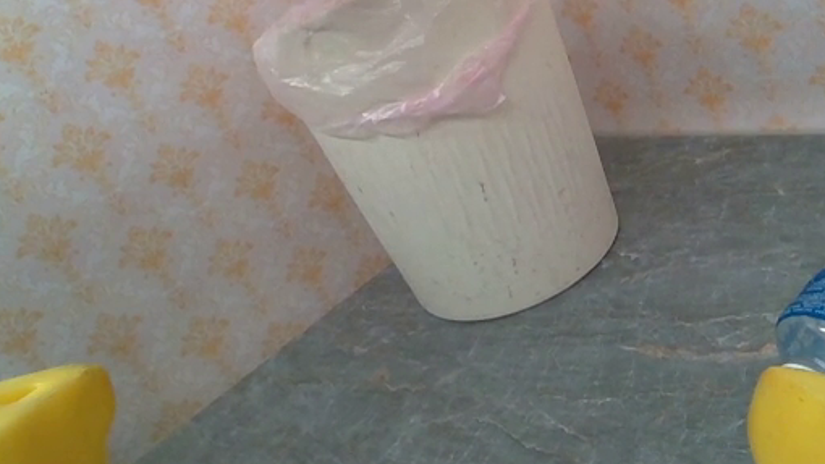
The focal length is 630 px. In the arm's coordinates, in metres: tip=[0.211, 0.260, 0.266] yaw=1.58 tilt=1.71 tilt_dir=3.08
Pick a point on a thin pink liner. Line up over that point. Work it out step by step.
Thin pink liner: pixel (426, 92)
Where the gripper would land: below the picture
Offset right in the picture ≈ -0.015 m
Offset up in the picture ≈ 0.378 m
Picture right, in the arm's axes = (cos(yaw), sin(yaw)) = (cos(1.58), sin(1.58)) = (-0.009, 1.000)
Picture up, in the arm's axes = (-sin(yaw), cos(yaw)) = (-1.000, -0.009)
Move = offset right · picture right + offset up · picture up = -0.015 · (-0.009, 1.000) + 0.378 · (-1.000, -0.009) = (-0.378, -0.018) m
New position = tip + move = (0.211, 0.260) + (-0.378, -0.018) = (-0.167, 0.242) m
Distance to move = √((-0.378)² + (-0.018)²) = 0.378 m
Lined up to begin with (within 0.02 m)? 0.378 ≥ 0.02, so no
